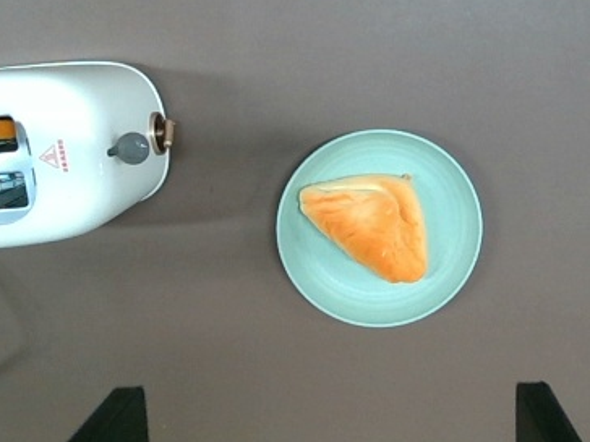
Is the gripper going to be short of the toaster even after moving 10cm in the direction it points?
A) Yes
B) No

A

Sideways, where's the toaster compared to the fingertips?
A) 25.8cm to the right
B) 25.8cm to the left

B

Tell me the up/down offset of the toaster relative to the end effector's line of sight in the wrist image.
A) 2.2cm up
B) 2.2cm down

A

